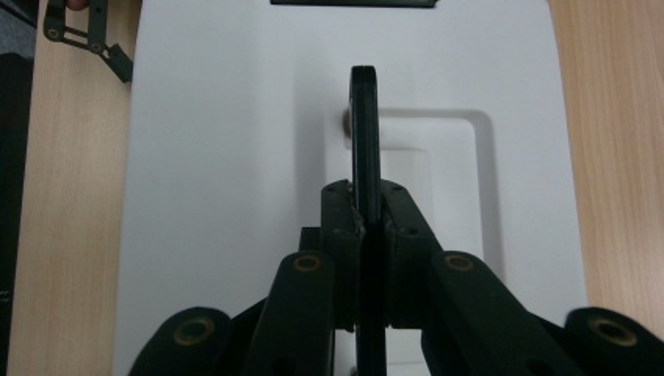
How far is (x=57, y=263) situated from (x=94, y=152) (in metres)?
0.09

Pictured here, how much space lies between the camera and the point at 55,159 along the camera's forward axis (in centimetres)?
26.0

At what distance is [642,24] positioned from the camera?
0.32 meters

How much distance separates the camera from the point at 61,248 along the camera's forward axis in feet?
0.83

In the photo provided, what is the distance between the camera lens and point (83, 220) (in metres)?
0.26

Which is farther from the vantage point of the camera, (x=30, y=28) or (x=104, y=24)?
(x=30, y=28)

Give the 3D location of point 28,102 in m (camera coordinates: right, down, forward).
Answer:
(-0.263, -0.074, 0.294)

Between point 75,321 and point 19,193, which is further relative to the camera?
point 19,193

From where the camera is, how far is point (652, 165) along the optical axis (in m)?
0.31

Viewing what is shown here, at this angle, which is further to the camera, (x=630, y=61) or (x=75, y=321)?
(x=630, y=61)

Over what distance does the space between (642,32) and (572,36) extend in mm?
71

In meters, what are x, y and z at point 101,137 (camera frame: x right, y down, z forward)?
(-0.181, -0.040, 0.265)

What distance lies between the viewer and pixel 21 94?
11.27 inches

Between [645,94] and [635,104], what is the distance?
1.5 cm

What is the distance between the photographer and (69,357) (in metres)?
0.25

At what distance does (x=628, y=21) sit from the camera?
1.048 ft

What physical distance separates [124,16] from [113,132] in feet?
0.30
